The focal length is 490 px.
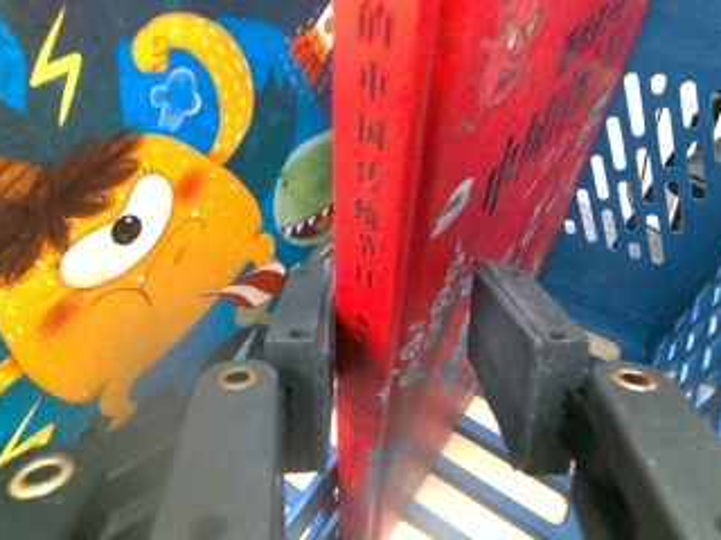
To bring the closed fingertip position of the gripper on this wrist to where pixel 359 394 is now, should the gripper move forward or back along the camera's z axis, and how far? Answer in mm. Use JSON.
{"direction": "back", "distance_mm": 26}

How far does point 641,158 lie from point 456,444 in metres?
0.152

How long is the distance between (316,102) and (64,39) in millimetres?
82

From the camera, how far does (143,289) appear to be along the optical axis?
142 mm

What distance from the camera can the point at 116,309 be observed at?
138 millimetres

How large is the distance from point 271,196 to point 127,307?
2.31 inches

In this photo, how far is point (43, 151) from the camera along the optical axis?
4.19 inches

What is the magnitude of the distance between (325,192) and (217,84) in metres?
0.067

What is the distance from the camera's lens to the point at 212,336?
0.576ft

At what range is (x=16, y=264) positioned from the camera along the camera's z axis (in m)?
0.112

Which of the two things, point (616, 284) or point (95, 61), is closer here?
point (95, 61)

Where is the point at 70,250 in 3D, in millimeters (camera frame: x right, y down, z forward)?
(-71, -5, 120)

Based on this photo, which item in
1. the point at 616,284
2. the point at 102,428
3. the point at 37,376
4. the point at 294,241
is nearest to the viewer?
the point at 37,376

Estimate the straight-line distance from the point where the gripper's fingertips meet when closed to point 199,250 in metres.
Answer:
0.074

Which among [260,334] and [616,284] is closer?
[260,334]

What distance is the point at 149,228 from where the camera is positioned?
0.136 metres

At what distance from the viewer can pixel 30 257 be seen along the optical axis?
0.113m

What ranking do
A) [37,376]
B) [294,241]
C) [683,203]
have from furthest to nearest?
[683,203] → [294,241] → [37,376]

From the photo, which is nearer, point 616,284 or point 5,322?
point 5,322

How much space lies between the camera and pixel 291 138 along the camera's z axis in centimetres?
16.5

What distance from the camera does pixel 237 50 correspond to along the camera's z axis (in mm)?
134

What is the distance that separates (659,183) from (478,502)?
0.524 feet

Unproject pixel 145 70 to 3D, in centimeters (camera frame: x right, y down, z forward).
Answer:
(-5.1, -4.8, 11.6)

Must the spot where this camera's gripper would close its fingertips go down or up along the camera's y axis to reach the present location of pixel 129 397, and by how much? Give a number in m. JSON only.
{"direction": "down", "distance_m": 0.034}

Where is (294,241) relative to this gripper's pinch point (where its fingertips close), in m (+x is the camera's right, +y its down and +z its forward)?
(-0.035, -0.017, 0.078)

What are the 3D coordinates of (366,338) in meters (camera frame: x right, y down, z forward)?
(0.001, 0.011, 0.077)

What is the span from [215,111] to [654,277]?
8.64 inches
